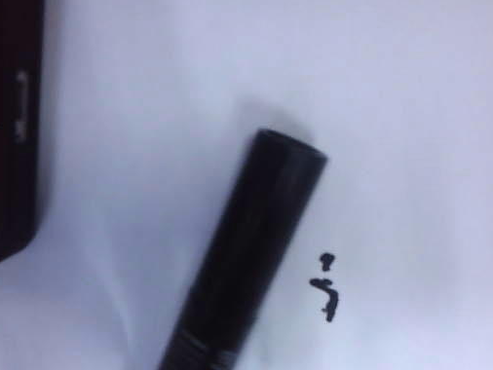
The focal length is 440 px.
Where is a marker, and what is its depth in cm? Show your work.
Pixel: (237, 291)
Opposite edges: (193, 282), (258, 309)
Size in the image = sqrt((258 - 193)^2 + (309 - 282)^2) = 70 px
Physical size ≈ 1.6 cm
Distance from the camera = focal length * physical size / size in the image = 440 * 1.6 / 70 = 10.1 cm
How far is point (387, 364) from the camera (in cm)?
10.4
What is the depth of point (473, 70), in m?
0.084
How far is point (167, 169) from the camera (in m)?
0.102
